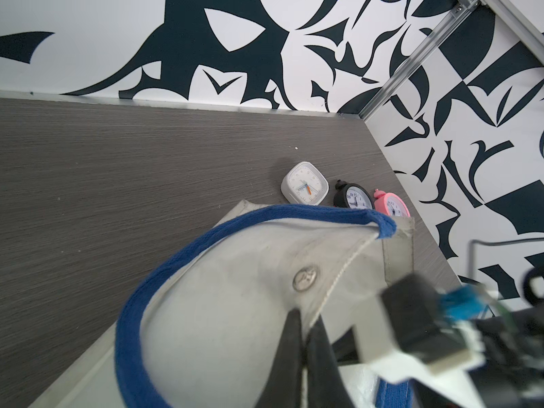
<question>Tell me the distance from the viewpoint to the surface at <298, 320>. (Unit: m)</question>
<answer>0.087 m</answer>
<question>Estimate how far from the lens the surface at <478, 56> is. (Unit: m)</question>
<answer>0.559 m</answer>
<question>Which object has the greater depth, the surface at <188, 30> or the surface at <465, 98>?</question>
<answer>The surface at <465, 98></answer>
